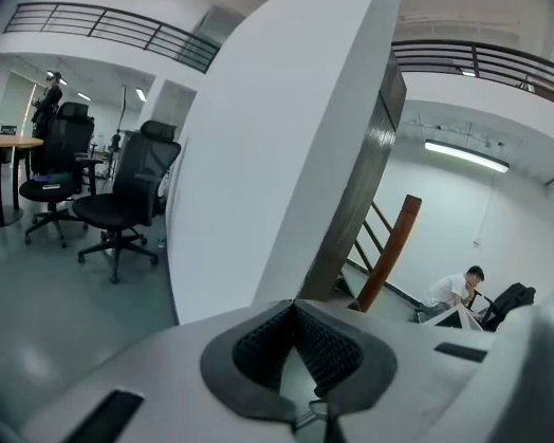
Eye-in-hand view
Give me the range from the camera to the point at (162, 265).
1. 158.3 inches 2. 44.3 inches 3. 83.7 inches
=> 2. 44.3 inches
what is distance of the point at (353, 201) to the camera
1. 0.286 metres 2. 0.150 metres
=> 1. 0.286 metres
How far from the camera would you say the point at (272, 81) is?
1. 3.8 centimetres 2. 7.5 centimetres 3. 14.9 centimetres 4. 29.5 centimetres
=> 4. 29.5 centimetres
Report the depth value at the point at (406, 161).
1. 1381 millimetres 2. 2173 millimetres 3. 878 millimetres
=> 2. 2173 millimetres
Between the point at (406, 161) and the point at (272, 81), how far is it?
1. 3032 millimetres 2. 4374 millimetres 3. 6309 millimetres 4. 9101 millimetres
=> 1. 3032 millimetres
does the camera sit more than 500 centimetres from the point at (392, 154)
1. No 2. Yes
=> 1. No
